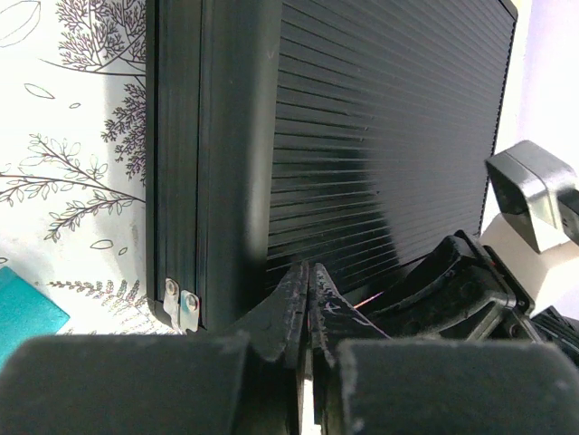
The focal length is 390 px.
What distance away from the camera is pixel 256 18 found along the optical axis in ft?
0.386

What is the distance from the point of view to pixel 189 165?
0.465 ft

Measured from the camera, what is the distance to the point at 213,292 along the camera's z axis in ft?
0.451

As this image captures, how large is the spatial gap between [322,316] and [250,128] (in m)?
0.065

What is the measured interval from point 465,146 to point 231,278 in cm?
21.6

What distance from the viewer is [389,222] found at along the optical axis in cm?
20.3

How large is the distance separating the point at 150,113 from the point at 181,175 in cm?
3.0

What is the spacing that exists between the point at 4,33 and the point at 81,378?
0.447ft

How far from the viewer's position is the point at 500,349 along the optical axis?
3.2 centimetres

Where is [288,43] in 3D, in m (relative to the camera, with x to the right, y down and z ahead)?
(0.000, -0.056, 0.126)

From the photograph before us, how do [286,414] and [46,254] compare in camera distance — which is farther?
[46,254]

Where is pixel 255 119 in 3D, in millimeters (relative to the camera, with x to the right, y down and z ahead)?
(-11, -31, 124)

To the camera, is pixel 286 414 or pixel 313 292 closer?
pixel 286 414

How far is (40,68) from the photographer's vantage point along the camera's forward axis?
13.4cm

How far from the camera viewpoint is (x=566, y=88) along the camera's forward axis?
584mm

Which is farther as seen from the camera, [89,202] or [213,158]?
[89,202]

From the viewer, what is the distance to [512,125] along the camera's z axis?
2.035 ft

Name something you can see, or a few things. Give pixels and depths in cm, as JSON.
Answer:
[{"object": "ribbed lid", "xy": [379, 136], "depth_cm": 18.0}]
